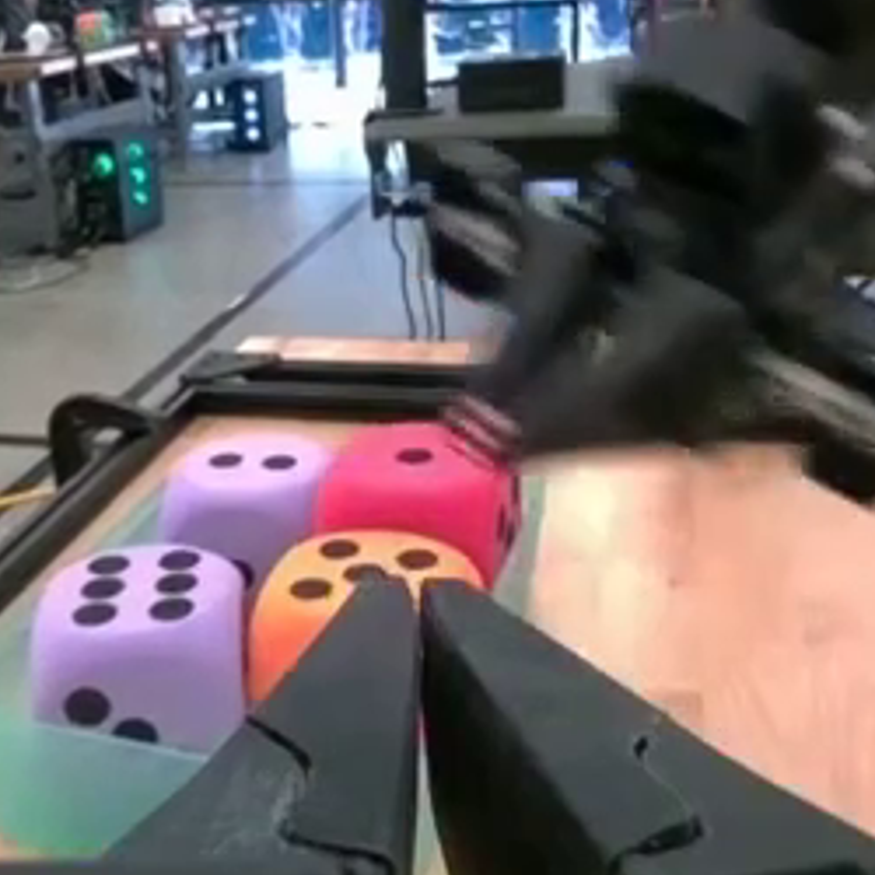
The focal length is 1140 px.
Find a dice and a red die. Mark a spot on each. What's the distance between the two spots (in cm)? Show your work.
Dice: pixel (138, 621), depth ≈ 40.8 cm
Red die: pixel (411, 481), depth ≈ 47.7 cm
Offset across the image ≈ 11.4 cm
Depth offset = 47.7 - 40.8 = 6.9 cm
Distance = sqrt(offset across the image^2 + depth offset^2) = sqrt(11.4^2 + 6.9^2) = 13.3 cm
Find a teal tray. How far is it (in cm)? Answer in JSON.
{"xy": [68, 785], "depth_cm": 38.9}
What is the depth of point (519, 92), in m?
1.184
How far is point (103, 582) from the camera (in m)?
0.439
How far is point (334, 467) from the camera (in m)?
0.499
